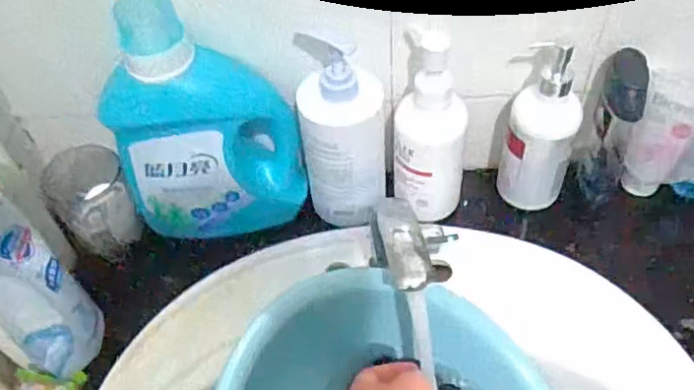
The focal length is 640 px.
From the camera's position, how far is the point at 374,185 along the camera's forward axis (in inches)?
24.89

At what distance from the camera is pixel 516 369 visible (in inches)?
22.77

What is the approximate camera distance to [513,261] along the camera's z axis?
0.645 metres

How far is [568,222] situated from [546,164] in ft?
0.341

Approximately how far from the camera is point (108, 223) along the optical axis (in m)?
0.619

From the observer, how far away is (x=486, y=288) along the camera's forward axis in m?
0.643

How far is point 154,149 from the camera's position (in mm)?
583

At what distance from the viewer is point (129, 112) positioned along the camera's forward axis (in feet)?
1.879

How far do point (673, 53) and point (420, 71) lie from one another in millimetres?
249

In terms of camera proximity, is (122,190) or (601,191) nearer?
(122,190)

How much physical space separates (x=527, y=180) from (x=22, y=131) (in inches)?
20.57

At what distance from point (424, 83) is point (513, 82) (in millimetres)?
109

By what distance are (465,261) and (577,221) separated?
5.99 inches

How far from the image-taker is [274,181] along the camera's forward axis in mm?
666

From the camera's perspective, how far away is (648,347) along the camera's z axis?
585mm

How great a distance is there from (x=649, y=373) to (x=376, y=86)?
1.180 feet

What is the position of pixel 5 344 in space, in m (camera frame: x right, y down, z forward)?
(-0.302, 0.132, 0.564)

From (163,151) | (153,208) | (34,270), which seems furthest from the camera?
(153,208)

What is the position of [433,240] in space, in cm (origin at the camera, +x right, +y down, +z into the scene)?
(8.0, 4.2, 58.9)

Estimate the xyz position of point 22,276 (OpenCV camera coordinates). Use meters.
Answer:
(-0.252, 0.063, 0.496)

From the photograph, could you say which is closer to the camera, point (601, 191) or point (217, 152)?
point (217, 152)

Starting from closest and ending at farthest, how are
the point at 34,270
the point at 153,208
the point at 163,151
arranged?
the point at 34,270, the point at 163,151, the point at 153,208

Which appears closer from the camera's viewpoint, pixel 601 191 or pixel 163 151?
pixel 163 151
